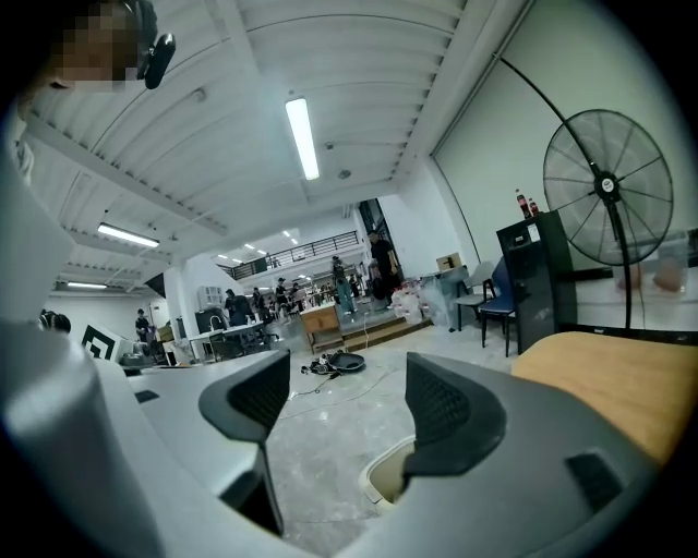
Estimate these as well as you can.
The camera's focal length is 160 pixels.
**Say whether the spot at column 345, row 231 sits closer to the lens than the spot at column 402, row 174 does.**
no

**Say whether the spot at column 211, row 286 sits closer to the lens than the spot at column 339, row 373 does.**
no

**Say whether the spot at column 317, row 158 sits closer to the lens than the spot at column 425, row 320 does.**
yes

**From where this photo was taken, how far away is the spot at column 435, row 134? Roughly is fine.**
1.7 m

